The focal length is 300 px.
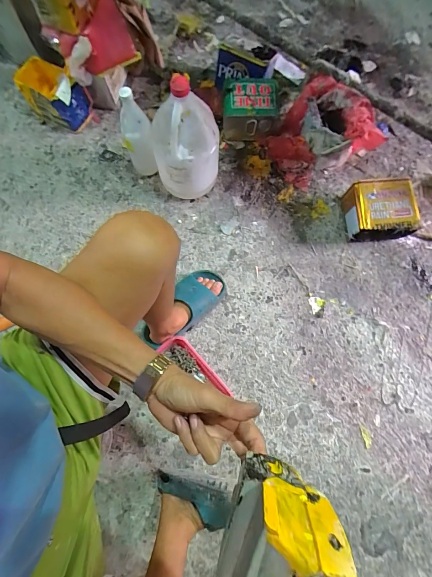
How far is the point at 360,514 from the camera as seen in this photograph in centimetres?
70.3

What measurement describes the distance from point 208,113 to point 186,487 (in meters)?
0.841

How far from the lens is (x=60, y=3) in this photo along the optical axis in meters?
0.684

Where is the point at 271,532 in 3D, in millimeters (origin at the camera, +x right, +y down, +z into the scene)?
(41, 183, 223)

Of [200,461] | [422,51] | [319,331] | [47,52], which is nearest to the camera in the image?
[200,461]

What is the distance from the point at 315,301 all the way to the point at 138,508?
68.3cm

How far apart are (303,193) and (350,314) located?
39.0 cm

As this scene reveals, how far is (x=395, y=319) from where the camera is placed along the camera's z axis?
83.3 centimetres

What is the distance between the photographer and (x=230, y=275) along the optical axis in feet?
2.789

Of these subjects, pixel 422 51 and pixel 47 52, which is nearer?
pixel 47 52

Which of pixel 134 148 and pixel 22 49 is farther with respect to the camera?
pixel 22 49

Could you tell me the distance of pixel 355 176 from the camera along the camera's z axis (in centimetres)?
95.5

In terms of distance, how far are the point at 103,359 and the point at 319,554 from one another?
0.848 feet

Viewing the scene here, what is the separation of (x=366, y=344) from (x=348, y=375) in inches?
3.91

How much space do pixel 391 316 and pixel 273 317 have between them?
0.333 metres

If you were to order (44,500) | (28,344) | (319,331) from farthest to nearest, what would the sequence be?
(319,331) > (28,344) > (44,500)

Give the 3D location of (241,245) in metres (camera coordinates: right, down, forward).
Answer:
(0.076, -0.126, 0.877)

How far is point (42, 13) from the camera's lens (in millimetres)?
723

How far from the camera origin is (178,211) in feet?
2.943

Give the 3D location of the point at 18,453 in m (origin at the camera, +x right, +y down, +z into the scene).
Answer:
(-0.211, 0.176, 0.316)

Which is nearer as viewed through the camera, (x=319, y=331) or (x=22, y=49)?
(x=319, y=331)

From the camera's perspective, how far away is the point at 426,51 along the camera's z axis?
3.614 feet

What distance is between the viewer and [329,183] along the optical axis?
3.084 feet
